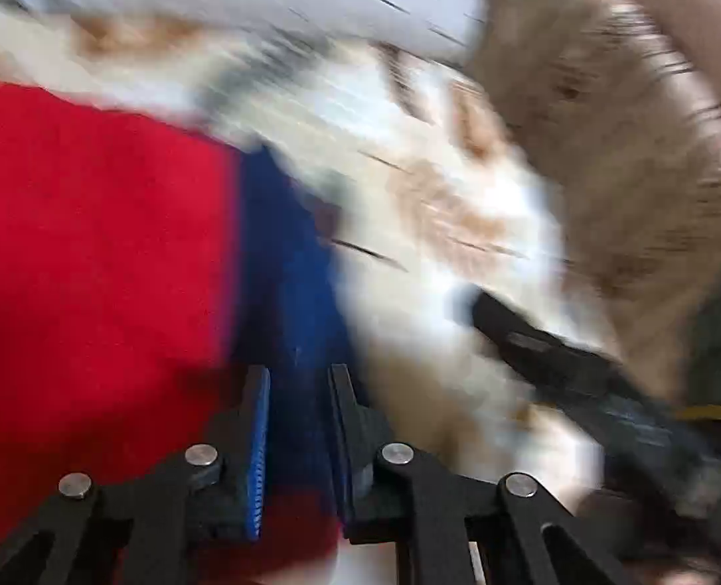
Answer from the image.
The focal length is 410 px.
(1) is point column 513, row 233 nearer to camera compared to point column 1, row 189
Solution: Nope
(2) Can you see whether point column 446, row 319 or the leaf-patterned blanket at pixel column 453, row 188 is farther from the camera? Tell me briefly.
Solution: The leaf-patterned blanket at pixel column 453, row 188.
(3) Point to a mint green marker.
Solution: I can't tell, because I don't see any mint green marker.
